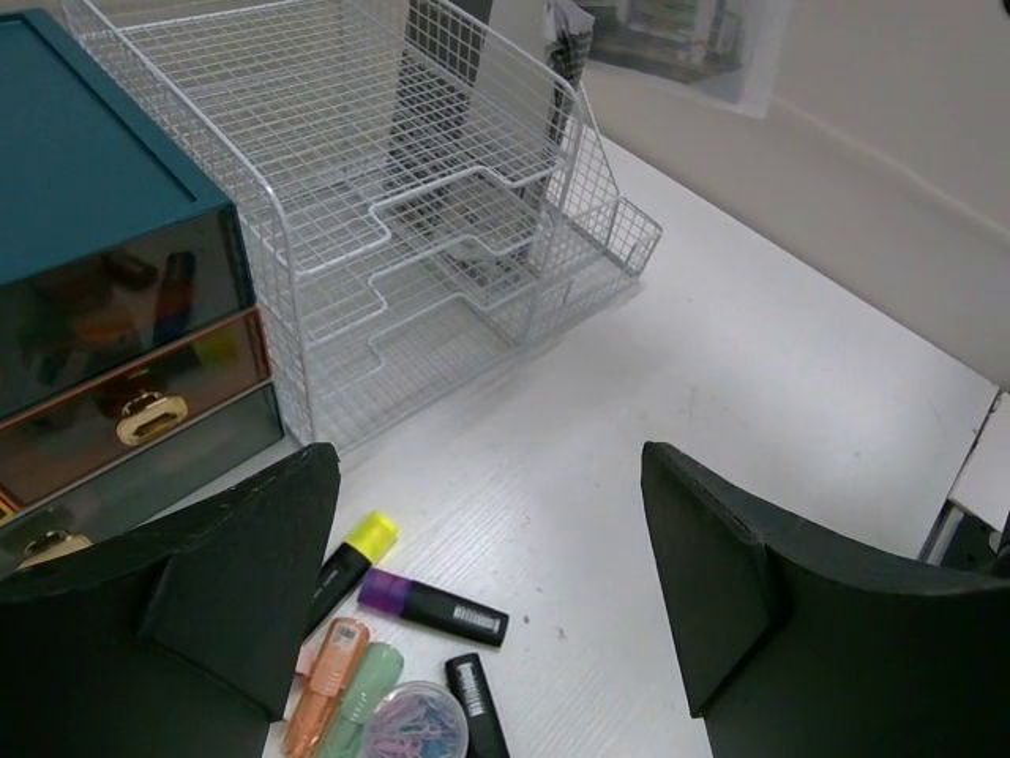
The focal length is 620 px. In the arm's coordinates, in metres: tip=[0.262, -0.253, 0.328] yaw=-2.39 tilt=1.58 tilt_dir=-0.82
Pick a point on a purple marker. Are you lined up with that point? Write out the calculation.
Purple marker: pixel (404, 599)
Where the gripper would land if lowered straight down: (430, 710)
Offset right in the image ≈ -0.022 m
Offset up in the image ≈ 0.075 m
Image right, in the arm's axes = (cos(yaw), sin(yaw)) = (cos(-2.39), sin(-2.39)) = (-0.731, -0.683)
Image up, in the arm's axes = (-sin(yaw), cos(yaw)) = (0.683, -0.731)
Move = offset right * image right + offset up * image up = -0.022 * (-0.731, -0.683) + 0.075 * (0.683, -0.731) = (0.067, -0.040) m
Goal = tip + move = (0.262, -0.253) + (0.067, -0.040) = (0.329, -0.293) m
Distance to move = sqrt(0.067^2 + (-0.040)^2) = 0.078 m
Lined up (within 0.02 m)? 0.078 >= 0.02, so no
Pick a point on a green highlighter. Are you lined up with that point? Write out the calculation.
Green highlighter: pixel (381, 670)
Where the gripper would land if lowered straight down: (430, 710)
Offset right in the image ≈ -0.032 m
Offset up in the image ≈ 0.029 m
Image right, in the arm's axes = (cos(yaw), sin(yaw)) = (cos(-2.39), sin(-2.39)) = (-0.731, -0.683)
Image up, in the arm's axes = (-sin(yaw), cos(yaw)) = (0.683, -0.731)
Move = offset right * image right + offset up * image up = -0.032 * (-0.731, -0.683) + 0.029 * (0.683, -0.731) = (0.043, 0.001) m
Goal = tip + move = (0.262, -0.253) + (0.043, 0.001) = (0.305, -0.252) m
Distance to move = sqrt(0.043^2 + 0.001^2) = 0.043 m
Lined up (within 0.02 m)? 0.043 >= 0.02, so no
